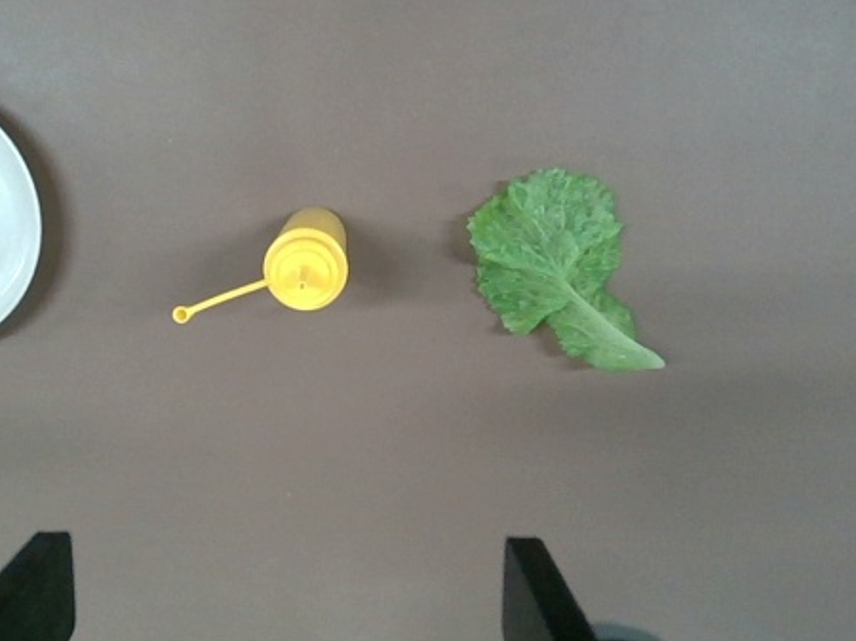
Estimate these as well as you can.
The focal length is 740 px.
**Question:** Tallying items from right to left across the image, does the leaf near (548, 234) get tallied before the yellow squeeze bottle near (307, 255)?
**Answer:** yes

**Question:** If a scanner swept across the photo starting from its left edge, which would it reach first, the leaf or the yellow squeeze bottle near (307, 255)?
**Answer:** the yellow squeeze bottle

